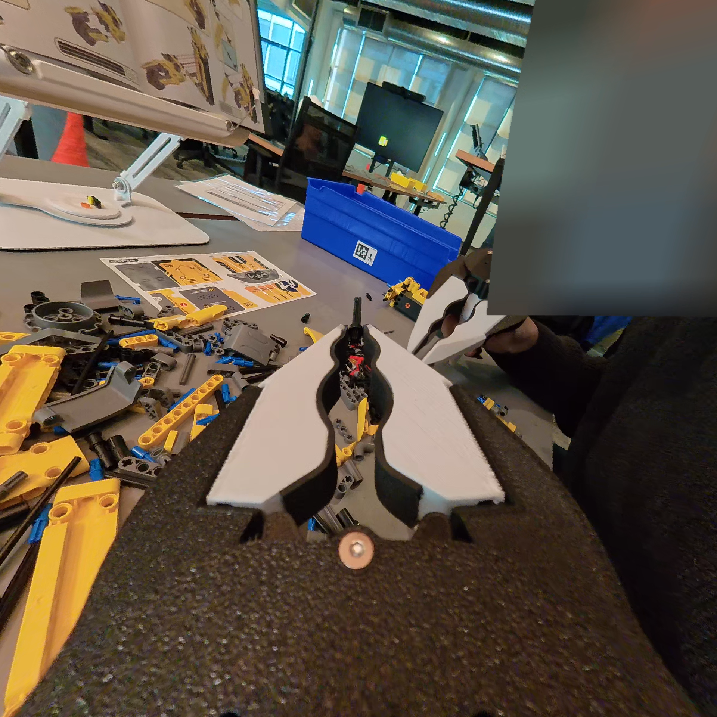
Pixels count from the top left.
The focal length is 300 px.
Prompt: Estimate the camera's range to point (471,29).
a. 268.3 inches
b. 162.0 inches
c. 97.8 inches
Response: b. 162.0 inches

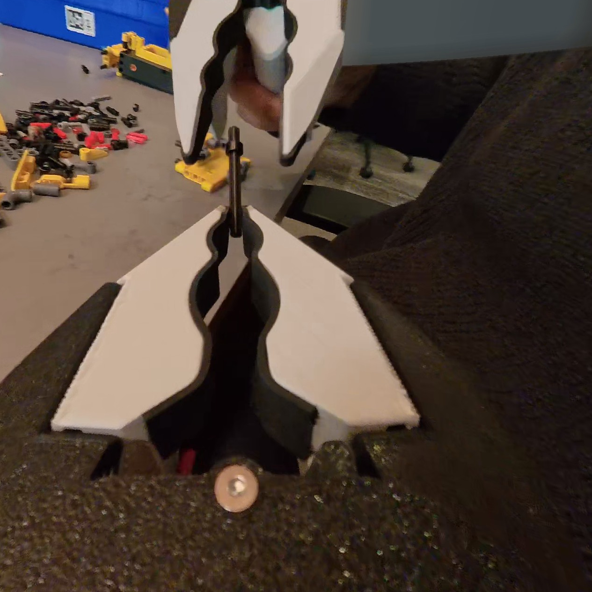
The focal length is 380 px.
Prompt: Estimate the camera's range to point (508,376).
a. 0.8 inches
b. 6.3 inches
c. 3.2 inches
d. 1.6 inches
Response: b. 6.3 inches

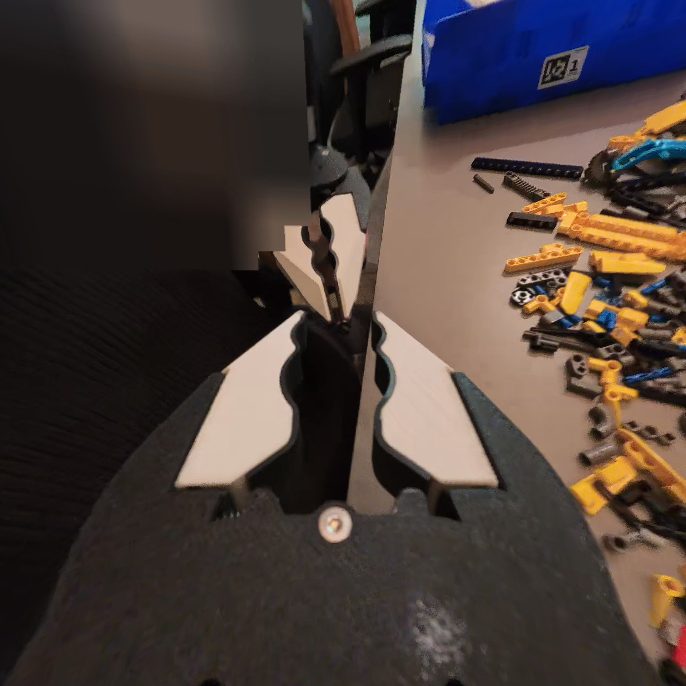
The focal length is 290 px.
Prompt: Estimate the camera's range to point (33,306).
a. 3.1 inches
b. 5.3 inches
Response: b. 5.3 inches

